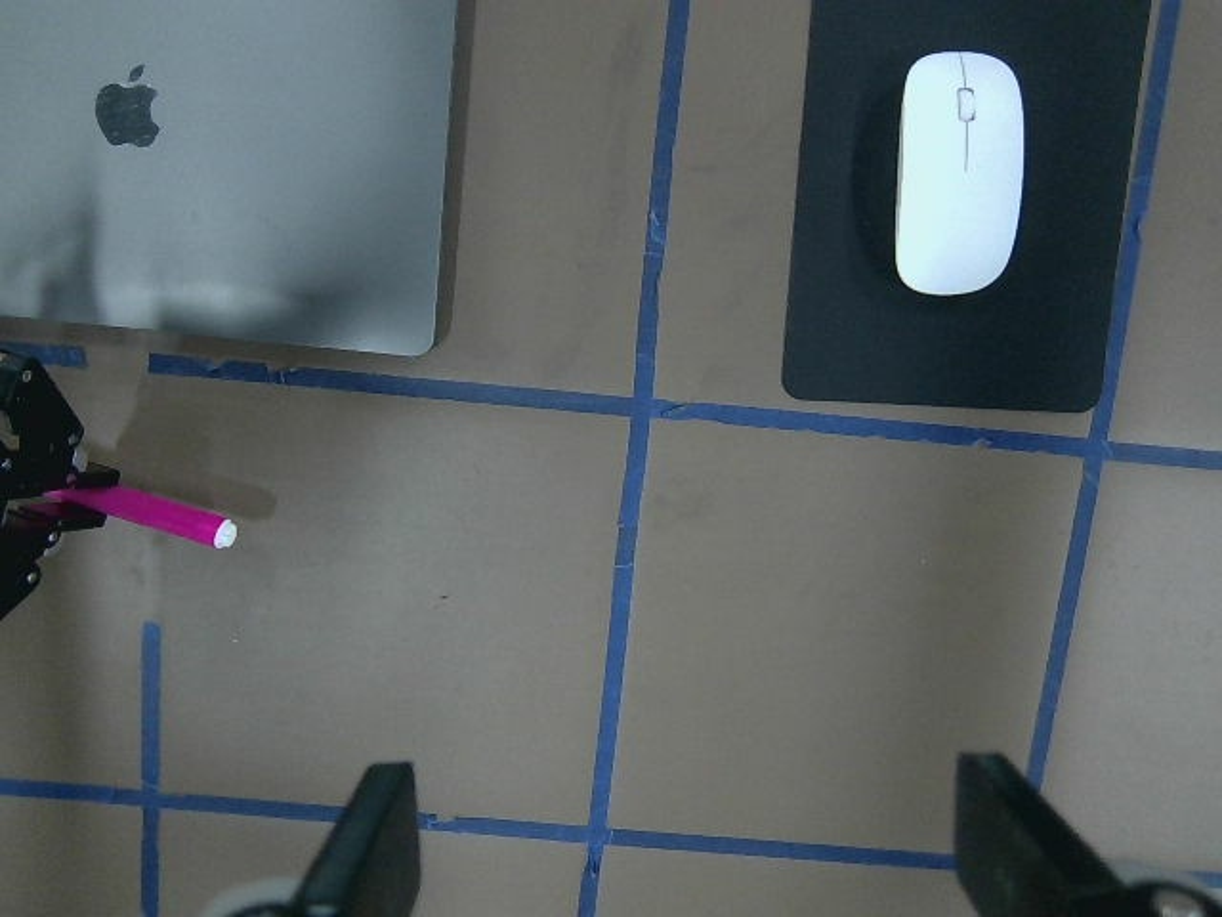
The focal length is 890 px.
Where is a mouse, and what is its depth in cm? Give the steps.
Location: (961, 115)
Edges: (953, 294), (967, 52)
Span in the image = sqrt((967 - 953)**2 + (294 - 52)**2) = 242 px
Physical span ~ 11.3 cm
Depth = focal length * physical span / span in the image = 890 * 11.3 / 242 = 41.6 cm
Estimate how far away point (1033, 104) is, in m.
0.436
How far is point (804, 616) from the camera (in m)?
0.476
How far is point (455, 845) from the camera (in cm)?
49.4
